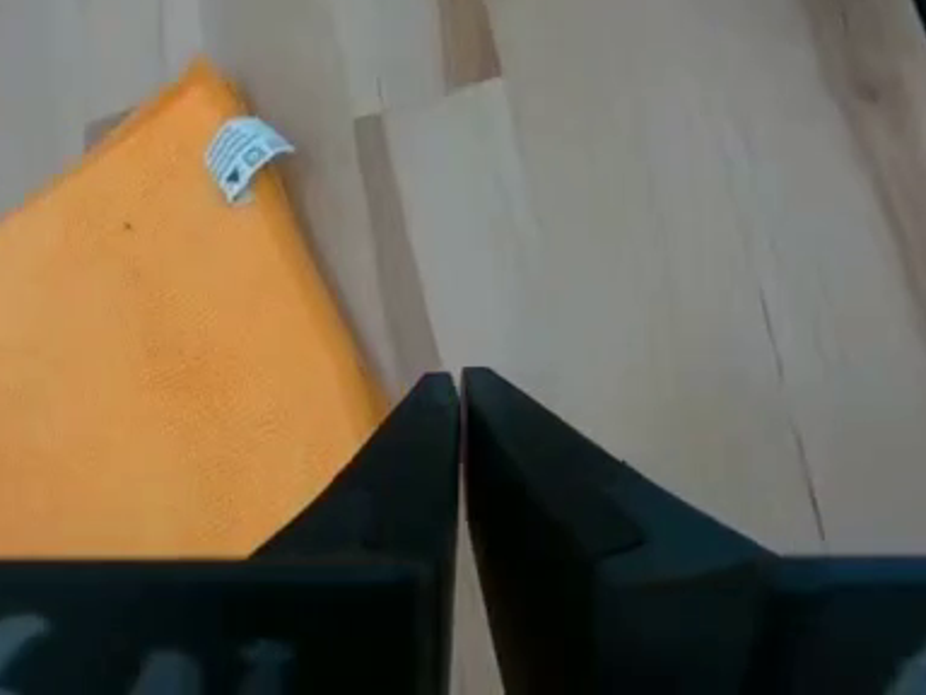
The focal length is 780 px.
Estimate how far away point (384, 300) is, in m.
0.233
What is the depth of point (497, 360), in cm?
22.0
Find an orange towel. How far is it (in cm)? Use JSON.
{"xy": [100, 396], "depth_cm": 24.5}
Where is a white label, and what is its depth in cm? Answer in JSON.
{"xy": [251, 143], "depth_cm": 24.1}
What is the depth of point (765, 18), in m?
0.220
